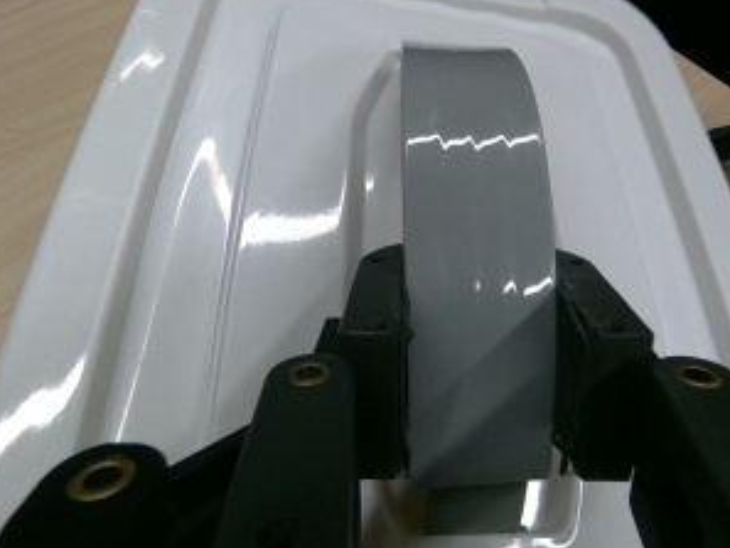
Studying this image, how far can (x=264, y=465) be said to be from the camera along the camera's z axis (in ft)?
0.182

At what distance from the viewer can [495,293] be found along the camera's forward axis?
0.281 ft

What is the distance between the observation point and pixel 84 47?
327 mm

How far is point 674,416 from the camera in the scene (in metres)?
0.059

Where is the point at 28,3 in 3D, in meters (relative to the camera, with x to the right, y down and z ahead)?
(-0.198, -0.161, 0.338)

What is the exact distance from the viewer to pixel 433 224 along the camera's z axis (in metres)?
0.089

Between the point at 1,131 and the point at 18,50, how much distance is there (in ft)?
0.196

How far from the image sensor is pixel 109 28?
0.337 metres

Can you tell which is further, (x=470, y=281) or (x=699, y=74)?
(x=699, y=74)

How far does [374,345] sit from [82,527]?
0.037 meters

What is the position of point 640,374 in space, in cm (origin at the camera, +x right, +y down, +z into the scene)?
(3.8, 1.4, 7.1)

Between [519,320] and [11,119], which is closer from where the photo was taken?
[519,320]

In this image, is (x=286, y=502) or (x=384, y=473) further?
(x=384, y=473)

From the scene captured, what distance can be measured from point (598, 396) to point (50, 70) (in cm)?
34.5

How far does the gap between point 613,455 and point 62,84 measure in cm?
33.8

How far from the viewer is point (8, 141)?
29.1 centimetres

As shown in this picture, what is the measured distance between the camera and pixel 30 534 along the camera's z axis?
0.052 metres
